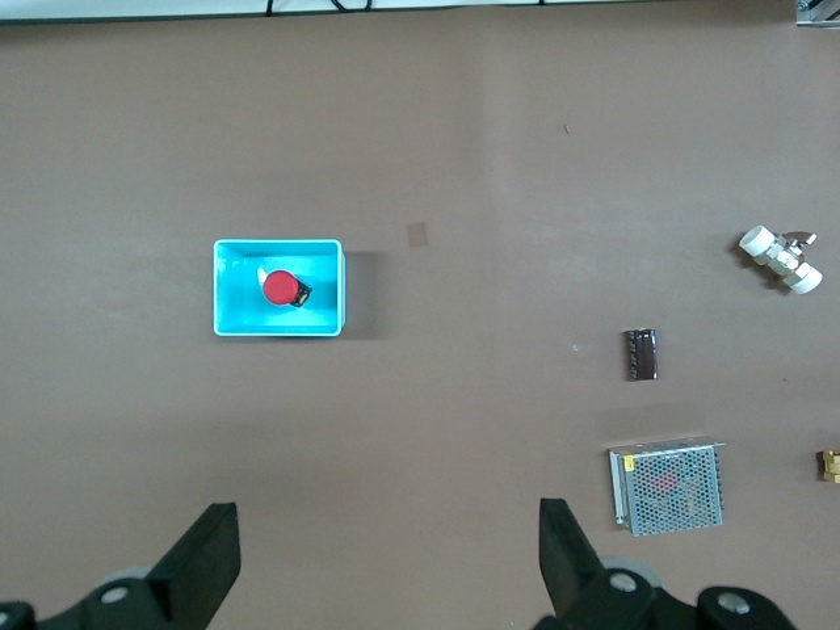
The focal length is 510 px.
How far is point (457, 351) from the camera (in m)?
0.641
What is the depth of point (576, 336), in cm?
63.9
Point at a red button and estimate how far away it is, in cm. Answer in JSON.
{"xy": [281, 288], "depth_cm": 55.9}
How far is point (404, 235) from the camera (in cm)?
63.9
